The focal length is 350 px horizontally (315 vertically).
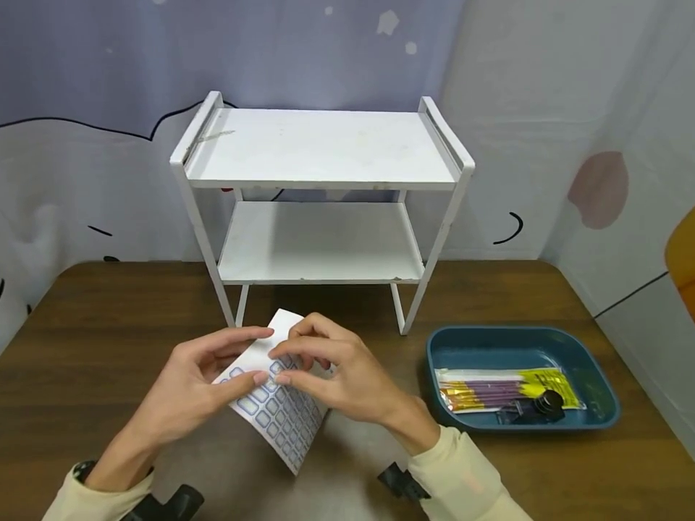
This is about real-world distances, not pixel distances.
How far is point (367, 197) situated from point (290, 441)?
1.421ft

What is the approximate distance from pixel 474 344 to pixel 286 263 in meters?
0.352

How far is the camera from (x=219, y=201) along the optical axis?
0.630 meters

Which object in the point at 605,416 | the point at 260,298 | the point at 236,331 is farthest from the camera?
the point at 260,298

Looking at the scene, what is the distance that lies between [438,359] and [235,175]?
44.9 cm

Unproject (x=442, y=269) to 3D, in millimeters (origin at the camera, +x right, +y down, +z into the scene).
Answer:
(202, 22, 758)

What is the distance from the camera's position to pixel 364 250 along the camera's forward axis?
535mm

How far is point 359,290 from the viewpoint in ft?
2.287

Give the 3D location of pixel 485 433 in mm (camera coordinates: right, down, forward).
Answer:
(193, 268, 500)

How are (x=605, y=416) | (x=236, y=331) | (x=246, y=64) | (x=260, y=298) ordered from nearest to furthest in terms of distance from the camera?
1. (x=236, y=331)
2. (x=246, y=64)
3. (x=605, y=416)
4. (x=260, y=298)

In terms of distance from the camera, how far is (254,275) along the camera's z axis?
48.8 centimetres

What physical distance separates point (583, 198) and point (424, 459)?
2.069 ft

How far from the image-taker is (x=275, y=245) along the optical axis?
1.750ft

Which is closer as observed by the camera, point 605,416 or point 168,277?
point 605,416

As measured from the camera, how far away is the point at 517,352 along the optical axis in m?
0.601

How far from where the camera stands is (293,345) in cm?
32.3

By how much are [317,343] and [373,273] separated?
204 mm

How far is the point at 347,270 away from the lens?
1.650 feet

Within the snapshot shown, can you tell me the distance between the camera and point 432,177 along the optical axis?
0.375 m

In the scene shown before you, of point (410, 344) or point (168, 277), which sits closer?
point (410, 344)

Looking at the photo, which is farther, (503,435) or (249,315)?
(249,315)

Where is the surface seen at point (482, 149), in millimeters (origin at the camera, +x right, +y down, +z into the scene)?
(226, -206, 602)

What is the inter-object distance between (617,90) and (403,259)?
16.39 inches
